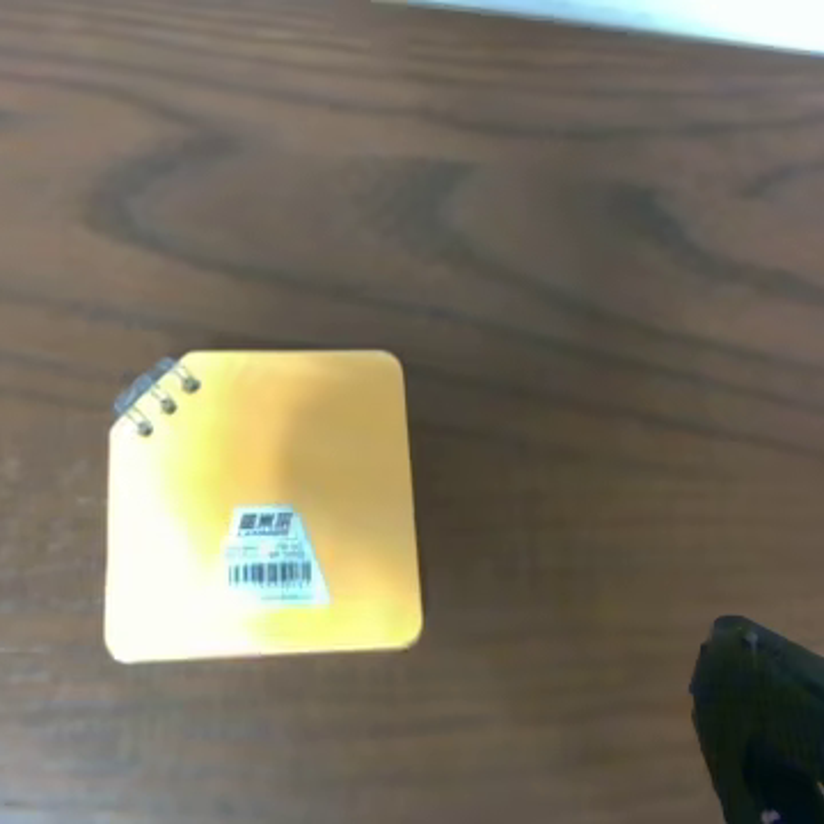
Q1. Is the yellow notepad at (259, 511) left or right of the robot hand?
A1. The answer is left.

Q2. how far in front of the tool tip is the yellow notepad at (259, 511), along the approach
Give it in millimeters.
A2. That'd be 95 millimeters.

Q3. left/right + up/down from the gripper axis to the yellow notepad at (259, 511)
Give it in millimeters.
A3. The gripper should go 18 millimeters to the left and 35 millimeters down.

